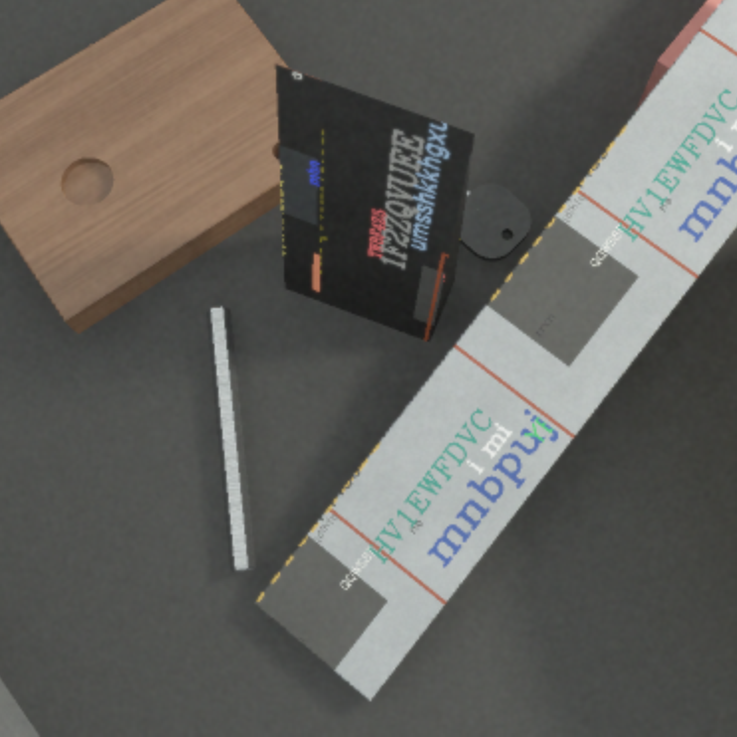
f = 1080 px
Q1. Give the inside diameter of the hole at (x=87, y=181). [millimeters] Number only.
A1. 17

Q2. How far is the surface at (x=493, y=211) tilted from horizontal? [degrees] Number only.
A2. 0

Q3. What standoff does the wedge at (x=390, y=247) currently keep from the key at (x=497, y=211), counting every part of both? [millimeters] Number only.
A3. 11

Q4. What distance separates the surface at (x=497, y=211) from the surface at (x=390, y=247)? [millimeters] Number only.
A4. 62

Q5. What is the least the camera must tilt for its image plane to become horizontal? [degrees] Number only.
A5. 15

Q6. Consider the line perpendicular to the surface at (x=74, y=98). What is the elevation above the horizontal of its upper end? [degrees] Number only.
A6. 90

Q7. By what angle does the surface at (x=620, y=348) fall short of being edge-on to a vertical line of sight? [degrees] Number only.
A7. 79

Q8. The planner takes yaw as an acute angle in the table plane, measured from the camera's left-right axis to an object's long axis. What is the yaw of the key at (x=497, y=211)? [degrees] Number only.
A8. 44

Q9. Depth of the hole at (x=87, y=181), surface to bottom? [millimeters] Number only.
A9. 4

